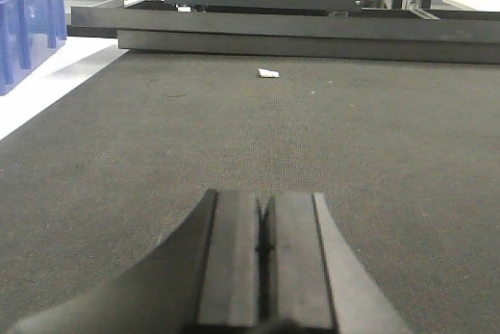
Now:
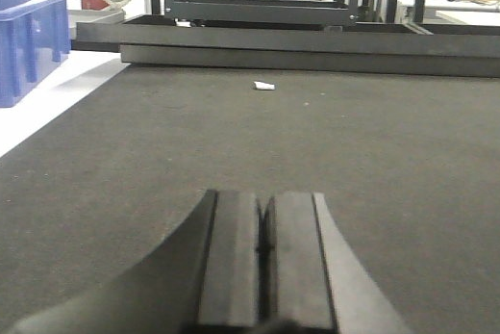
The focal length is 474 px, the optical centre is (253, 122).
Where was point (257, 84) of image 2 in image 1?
[261, 71]
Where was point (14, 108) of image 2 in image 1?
[7, 96]
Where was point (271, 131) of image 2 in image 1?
[276, 121]
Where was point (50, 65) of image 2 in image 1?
[45, 52]
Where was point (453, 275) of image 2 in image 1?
[480, 284]
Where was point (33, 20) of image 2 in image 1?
[26, 5]
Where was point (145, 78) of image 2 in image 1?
[144, 65]
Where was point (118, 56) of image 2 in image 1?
[116, 42]
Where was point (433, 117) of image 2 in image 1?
[447, 107]
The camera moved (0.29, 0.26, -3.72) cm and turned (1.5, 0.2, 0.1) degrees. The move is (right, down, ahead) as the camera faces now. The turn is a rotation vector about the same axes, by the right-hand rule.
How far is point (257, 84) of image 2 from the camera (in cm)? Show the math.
In image 1: (261, 71)
Lens distortion: small
Without the rotation = (261, 71) rotated by (-1.5, -0.2, -0.1) degrees = (259, 84)
Parallax in x = 259 - 257 = 2 px, too small to triangulate
Depth ≈ 84.7 cm
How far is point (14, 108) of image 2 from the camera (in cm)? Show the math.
In image 1: (7, 96)
Lens distortion: small
Without the rotation = (7, 96) rotated by (-1.5, -0.2, -0.1) degrees = (5, 109)
Parallax in x = 5 - 14 = -9 px, too small to triangulate
Depth ≈ 79.4 cm
